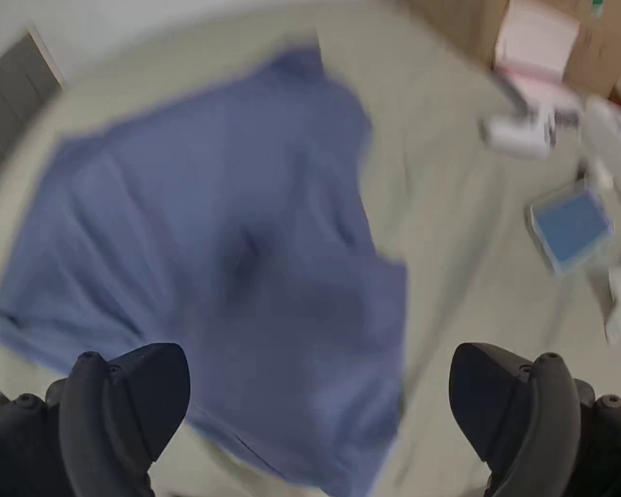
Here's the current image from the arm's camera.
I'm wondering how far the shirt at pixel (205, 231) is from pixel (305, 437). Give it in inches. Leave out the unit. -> 8.5
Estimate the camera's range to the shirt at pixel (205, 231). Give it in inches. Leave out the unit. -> 10.6
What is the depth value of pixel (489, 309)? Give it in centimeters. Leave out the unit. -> 20.7
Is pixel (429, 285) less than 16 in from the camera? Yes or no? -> yes
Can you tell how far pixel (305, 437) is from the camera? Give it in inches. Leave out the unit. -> 7.0
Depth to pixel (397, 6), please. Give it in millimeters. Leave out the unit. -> 593
